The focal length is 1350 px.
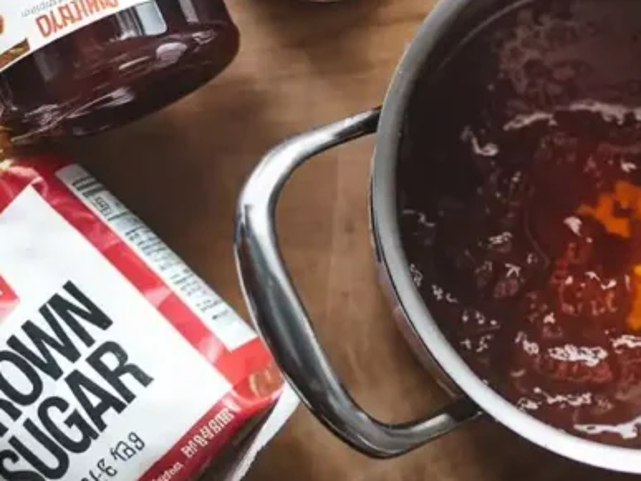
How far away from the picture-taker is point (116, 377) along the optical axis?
552 millimetres

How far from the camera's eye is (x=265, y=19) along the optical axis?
613 mm

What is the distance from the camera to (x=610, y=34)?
1.76 feet

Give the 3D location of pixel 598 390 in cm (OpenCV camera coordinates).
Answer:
(11, 6, 54)

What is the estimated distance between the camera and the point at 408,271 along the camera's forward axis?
1.57 feet

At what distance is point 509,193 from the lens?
54 cm

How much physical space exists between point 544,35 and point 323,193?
0.43ft

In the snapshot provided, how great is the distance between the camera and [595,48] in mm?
538

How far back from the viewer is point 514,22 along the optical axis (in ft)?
1.75

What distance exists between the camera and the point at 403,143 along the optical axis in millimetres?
530

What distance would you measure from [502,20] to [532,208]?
8 centimetres

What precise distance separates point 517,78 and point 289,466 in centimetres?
21

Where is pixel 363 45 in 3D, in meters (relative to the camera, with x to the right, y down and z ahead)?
(0.02, -0.09, 0.61)

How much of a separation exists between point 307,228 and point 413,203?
91mm

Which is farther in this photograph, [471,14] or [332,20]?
[332,20]

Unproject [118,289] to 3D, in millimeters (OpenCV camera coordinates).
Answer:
(-82, 20, 558)

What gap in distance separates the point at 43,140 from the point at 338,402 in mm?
191

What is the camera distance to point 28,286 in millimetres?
561

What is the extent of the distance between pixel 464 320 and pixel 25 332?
0.18 metres
